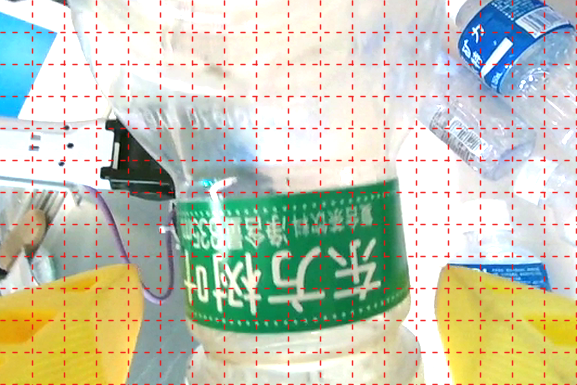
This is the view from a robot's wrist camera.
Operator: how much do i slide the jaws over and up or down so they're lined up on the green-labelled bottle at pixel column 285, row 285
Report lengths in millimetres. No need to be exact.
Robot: left by 1 millimetre and up by 14 millimetres
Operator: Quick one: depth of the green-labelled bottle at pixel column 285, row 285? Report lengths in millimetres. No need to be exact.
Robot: approx. 76 millimetres
